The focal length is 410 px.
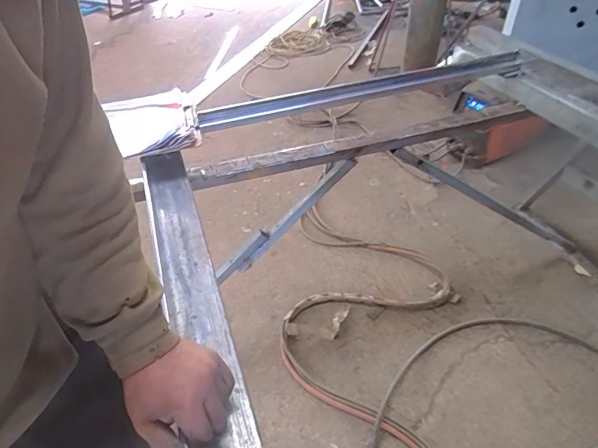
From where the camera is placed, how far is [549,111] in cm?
105.4

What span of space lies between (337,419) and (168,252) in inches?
33.11

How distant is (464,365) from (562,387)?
11.05 inches

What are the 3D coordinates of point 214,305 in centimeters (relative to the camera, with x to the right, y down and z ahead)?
(-11.9, 11.4, 57.3)

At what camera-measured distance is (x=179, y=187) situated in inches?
30.58

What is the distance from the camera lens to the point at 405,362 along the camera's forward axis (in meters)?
1.363

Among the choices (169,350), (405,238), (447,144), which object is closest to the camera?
(169,350)

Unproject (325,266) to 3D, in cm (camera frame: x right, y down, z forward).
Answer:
(10.3, 16.9, 167.2)

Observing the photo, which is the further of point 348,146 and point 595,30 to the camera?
point 595,30

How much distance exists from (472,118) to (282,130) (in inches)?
58.13

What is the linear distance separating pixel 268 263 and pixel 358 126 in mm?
1177

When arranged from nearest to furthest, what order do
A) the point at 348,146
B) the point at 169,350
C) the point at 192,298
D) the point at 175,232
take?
the point at 169,350 < the point at 192,298 < the point at 175,232 < the point at 348,146

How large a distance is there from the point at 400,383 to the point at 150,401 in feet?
3.554

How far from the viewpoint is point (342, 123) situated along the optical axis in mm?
2498

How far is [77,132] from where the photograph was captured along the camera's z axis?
34.4cm

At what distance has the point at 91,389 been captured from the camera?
0.571 metres

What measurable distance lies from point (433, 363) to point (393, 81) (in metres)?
0.876

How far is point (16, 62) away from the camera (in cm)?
22.9

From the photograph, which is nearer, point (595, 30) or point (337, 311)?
point (337, 311)

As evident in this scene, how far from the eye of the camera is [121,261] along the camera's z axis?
1.331 feet

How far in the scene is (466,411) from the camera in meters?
1.242

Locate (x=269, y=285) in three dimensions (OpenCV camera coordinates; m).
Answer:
(-0.118, 0.239, 1.601)

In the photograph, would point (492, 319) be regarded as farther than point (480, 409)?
Yes
